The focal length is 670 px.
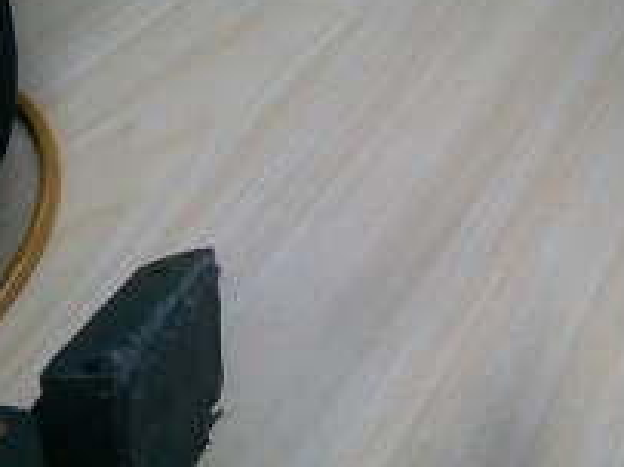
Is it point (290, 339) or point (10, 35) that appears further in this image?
point (10, 35)

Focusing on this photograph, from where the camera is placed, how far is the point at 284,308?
0.579ft

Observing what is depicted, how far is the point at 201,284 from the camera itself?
0.095m

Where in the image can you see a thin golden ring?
(19, 244)

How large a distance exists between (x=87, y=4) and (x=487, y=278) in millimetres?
192

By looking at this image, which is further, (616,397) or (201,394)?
(616,397)

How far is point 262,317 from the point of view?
0.577 ft

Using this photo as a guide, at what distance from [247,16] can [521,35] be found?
10.3cm

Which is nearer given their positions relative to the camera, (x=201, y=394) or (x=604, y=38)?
(x=201, y=394)

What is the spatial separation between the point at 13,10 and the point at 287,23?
0.351ft

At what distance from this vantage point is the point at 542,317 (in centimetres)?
16.8

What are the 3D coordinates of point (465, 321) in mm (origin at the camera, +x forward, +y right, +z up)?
(169, 40, -23)

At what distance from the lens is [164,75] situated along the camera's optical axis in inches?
9.47

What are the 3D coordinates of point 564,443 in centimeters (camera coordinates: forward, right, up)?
(14.7, 5.8, -4.9)

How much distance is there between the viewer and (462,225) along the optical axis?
189 millimetres

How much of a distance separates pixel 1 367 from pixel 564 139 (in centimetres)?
17.3

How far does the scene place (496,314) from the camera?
0.170m

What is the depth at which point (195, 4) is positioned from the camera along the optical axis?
0.266 metres
